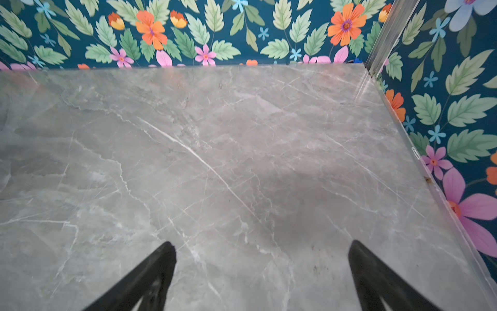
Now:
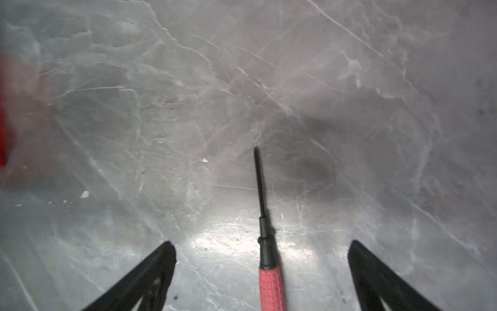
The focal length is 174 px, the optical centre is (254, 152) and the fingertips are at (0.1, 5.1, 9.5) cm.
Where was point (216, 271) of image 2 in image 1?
out of view
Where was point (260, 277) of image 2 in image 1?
out of view
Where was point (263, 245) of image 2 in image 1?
out of view
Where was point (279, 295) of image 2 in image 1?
out of view
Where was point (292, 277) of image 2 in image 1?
out of view
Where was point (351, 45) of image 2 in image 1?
[244, 212]
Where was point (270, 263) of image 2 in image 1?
out of view
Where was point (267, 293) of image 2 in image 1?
out of view
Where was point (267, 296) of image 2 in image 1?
out of view
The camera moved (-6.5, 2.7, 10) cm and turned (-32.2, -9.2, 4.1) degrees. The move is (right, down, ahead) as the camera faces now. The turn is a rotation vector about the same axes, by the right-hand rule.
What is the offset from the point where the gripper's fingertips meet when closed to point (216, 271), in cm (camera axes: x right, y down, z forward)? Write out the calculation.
Same point in image 1: out of view, so can't triangulate
Estimated depth ≈ 18.4 cm
Right of the camera ≈ -4.1 cm
Down from the camera ≈ 11.8 cm
Offset = (right, down, depth) - fingertips = (-4.1, 11.8, 18.4) - (0.1, 5.1, 9.5) = (-4.2, 6.7, 8.9) cm
Is that point where the fingertips would close? no
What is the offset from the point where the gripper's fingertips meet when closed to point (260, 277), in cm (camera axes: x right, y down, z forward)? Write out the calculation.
Same point in image 1: out of view, so can't triangulate
Estimated depth ≈ 16.4 cm
Right of the camera ≈ 0.6 cm
Down from the camera ≈ 11.0 cm
Offset = (right, down, depth) - fingertips = (0.6, 11.0, 16.4) - (0.1, 5.1, 9.5) = (0.5, 5.9, 6.9) cm
Is that point where the fingertips would close? no
